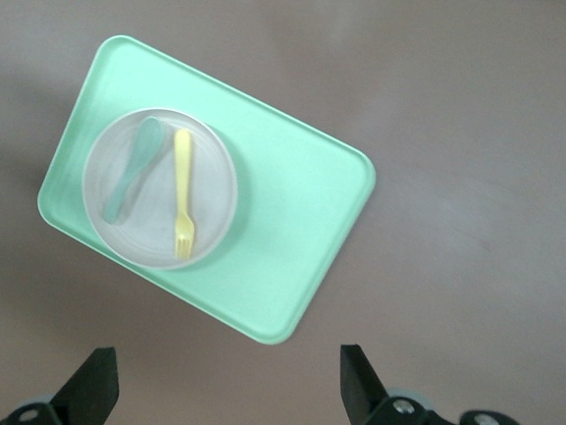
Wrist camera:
- Please report the left/right offset of the plate at (141, 235) from the gripper.
- Estimate: 0.133 metres left.
- In the gripper's frame, what is the left/right and up/down move toward the tray at (305, 185)?
- Translate 0.076 metres right and 0.059 metres up.
- What's the forward offset of the tray at (305, 185) from the fingertips along the tool axis?
- Approx. 0.308 metres.
- How far to go forward till I'm level with the plate at (141, 235)?
- 0.334 metres in the pointing direction.
